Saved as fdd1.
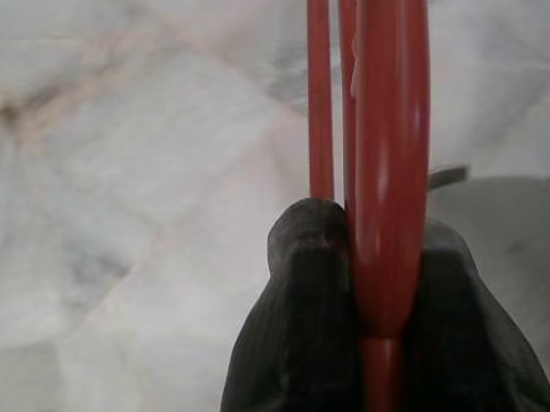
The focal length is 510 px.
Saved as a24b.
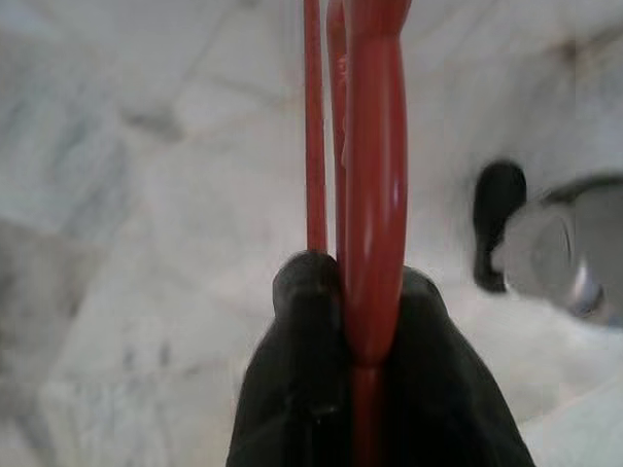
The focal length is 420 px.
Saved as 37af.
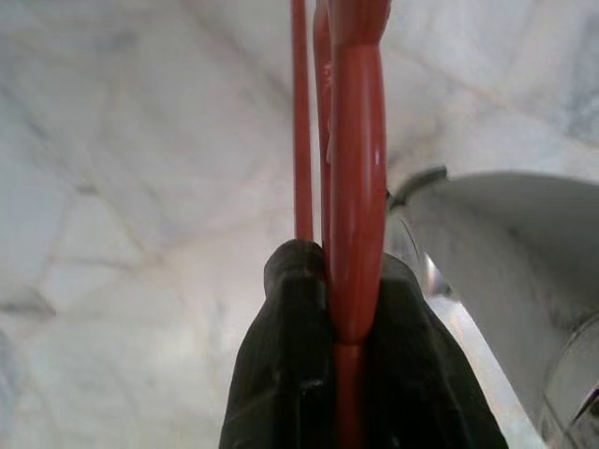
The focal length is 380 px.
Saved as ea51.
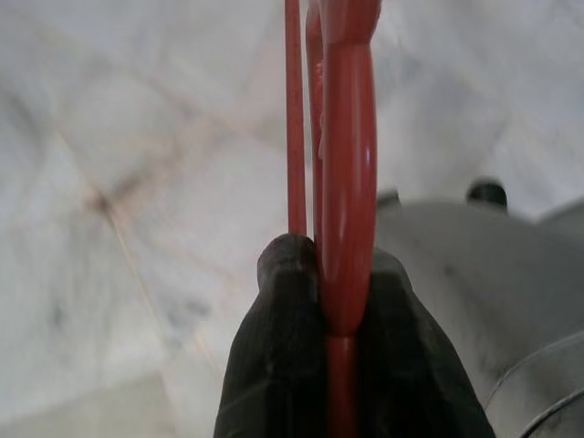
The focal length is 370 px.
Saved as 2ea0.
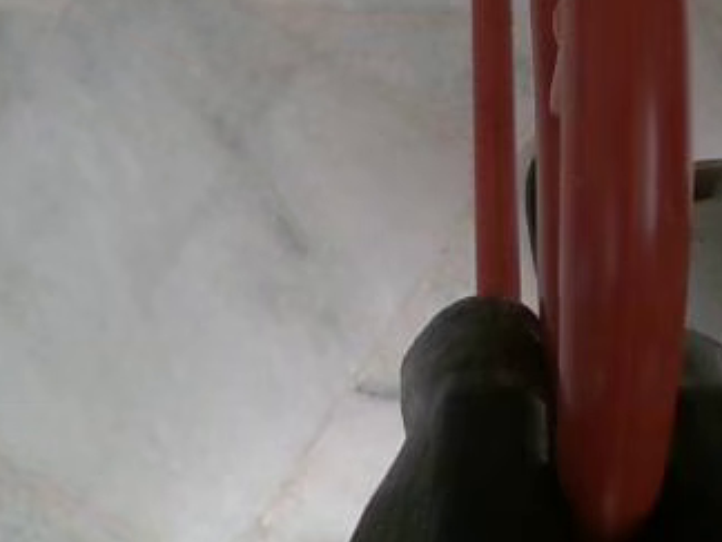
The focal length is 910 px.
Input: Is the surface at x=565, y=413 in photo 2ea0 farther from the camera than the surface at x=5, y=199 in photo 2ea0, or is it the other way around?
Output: surface at x=5, y=199 in photo 2ea0
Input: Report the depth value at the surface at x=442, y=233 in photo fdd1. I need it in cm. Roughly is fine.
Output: 8
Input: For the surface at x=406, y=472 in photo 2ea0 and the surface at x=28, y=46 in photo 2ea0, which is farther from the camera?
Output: surface at x=28, y=46 in photo 2ea0
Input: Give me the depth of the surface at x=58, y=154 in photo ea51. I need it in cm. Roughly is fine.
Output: 63
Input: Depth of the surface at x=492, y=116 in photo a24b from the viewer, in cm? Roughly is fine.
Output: 60
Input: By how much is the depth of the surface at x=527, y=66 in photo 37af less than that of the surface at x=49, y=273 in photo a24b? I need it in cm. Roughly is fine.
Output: 23
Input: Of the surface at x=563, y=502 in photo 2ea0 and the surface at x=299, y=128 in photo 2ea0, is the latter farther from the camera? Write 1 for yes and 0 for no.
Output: 1
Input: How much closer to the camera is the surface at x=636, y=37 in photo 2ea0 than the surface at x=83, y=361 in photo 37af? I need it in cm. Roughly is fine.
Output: 68
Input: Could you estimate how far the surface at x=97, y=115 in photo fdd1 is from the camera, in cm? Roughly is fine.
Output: 68
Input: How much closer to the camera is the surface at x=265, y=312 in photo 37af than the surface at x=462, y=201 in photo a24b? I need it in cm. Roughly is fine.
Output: 55
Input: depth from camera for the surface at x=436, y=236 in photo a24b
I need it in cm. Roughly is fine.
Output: 64
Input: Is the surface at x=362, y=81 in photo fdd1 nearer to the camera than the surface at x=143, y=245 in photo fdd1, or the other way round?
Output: surface at x=362, y=81 in photo fdd1
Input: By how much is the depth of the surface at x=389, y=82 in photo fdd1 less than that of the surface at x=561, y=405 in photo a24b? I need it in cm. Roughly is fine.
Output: 60
